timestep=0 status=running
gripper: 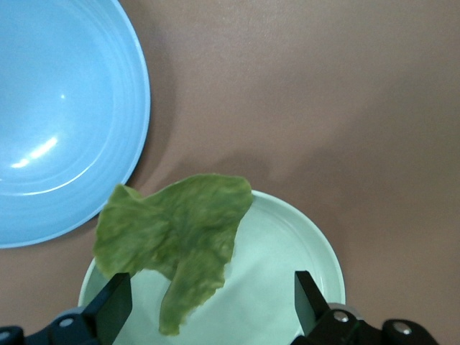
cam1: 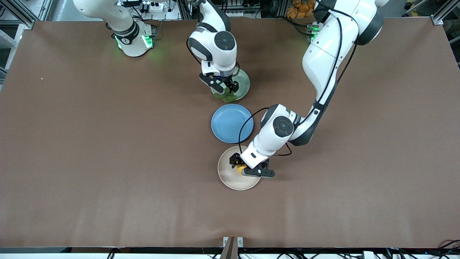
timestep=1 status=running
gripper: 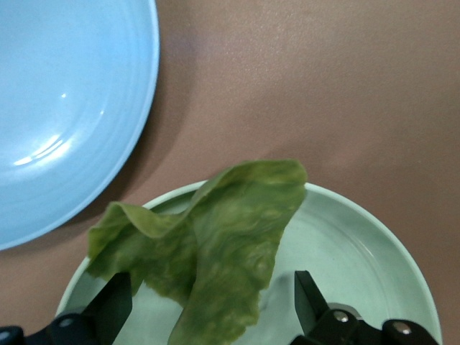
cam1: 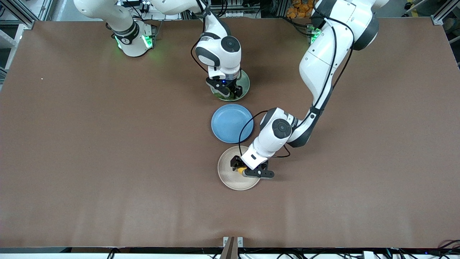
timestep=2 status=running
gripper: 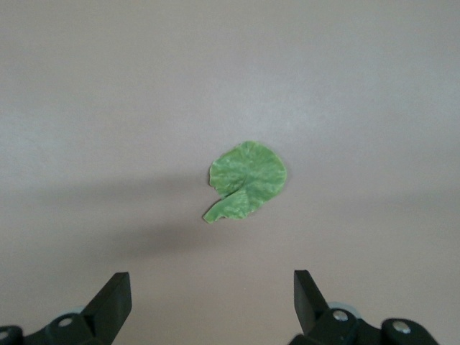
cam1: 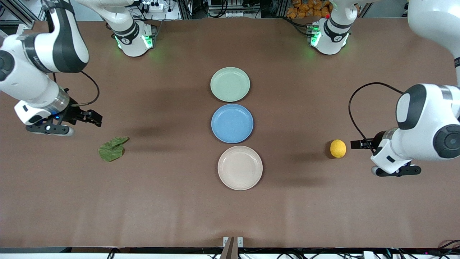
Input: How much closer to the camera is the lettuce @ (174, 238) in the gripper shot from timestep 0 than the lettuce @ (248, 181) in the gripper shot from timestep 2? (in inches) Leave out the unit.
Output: 9.4
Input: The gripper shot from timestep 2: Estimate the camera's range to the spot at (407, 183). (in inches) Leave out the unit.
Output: 17.4
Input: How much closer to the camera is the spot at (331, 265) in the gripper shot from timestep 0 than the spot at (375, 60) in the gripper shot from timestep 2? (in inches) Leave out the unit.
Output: 8.4
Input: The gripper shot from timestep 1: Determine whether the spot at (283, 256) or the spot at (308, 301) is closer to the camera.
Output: spot at (308, 301)
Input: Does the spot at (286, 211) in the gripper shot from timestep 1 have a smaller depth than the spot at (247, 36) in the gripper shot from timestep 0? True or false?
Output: True.
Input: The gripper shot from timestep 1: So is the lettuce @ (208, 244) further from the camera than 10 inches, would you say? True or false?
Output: False.
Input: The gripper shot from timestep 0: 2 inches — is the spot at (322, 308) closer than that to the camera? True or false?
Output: False.
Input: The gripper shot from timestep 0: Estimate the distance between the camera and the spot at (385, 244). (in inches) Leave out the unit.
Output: 9.4
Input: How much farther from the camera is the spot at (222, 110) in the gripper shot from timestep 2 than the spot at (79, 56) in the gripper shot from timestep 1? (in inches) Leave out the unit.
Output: 10.9
